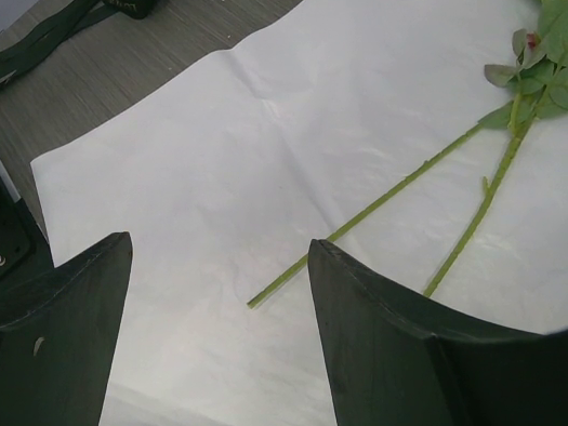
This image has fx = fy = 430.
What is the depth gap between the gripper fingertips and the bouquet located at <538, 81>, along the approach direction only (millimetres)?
approximately 184 mm
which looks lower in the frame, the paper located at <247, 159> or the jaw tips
the jaw tips
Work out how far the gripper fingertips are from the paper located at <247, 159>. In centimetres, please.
approximately 24.7 cm
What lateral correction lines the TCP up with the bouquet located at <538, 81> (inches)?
9.2 in to the right
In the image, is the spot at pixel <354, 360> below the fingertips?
yes
